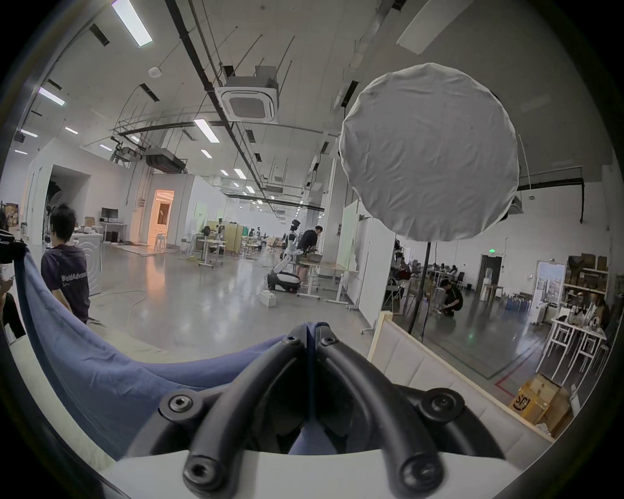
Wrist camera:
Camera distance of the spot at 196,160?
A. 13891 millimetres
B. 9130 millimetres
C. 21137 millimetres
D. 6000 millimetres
D

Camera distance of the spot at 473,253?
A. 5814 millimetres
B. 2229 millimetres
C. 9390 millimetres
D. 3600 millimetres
A

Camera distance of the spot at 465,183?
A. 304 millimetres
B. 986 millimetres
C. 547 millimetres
C

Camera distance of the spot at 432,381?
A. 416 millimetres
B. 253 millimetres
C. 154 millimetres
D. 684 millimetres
A

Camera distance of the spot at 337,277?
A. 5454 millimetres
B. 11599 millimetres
A

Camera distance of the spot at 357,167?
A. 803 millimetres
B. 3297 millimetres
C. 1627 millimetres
A

